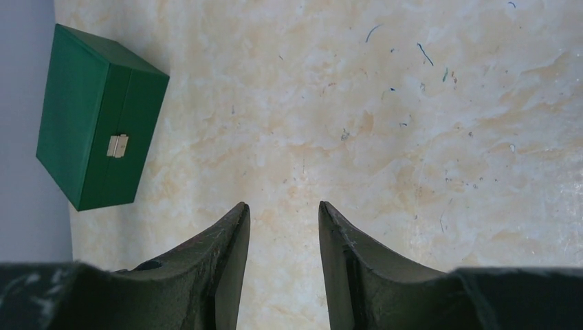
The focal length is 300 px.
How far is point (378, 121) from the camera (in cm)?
28.2
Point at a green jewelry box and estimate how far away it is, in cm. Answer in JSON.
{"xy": [106, 86], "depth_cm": 38.0}
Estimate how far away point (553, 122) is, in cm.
21.4
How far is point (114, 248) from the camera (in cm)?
55.6
